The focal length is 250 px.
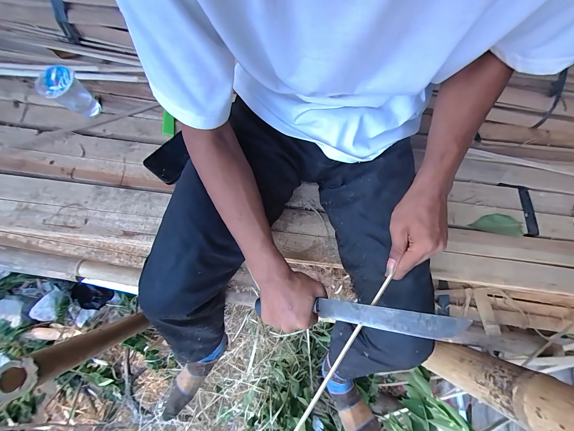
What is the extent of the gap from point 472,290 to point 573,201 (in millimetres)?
301

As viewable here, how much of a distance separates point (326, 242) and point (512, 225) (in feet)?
1.289

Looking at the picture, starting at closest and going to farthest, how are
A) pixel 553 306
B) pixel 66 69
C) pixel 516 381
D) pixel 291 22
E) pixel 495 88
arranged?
1. pixel 291 22
2. pixel 495 88
3. pixel 516 381
4. pixel 66 69
5. pixel 553 306

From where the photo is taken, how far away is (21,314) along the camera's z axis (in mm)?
1110

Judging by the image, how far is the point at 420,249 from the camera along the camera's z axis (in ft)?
1.031

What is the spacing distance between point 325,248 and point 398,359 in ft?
0.683

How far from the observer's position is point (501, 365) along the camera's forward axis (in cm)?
40.2

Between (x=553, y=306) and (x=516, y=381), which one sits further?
(x=553, y=306)

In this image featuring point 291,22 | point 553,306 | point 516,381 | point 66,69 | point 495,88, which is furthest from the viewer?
point 553,306

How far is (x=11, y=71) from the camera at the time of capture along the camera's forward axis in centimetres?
56.4

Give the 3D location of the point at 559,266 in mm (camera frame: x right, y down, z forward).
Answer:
(544, 102, 493)

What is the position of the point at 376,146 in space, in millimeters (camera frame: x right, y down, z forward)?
(145, -111, 399)

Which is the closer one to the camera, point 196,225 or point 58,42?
point 196,225

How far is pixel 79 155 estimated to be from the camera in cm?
51.0

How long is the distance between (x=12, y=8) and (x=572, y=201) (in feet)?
4.212

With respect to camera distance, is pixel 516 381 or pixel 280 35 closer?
pixel 280 35

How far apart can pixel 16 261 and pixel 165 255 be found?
0.534 m

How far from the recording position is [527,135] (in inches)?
22.79

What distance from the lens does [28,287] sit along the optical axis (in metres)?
1.159

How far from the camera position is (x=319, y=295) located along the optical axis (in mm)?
377

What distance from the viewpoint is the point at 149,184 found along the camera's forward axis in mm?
516

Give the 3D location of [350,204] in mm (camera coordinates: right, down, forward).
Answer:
(107, -18, 414)

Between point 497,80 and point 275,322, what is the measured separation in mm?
440
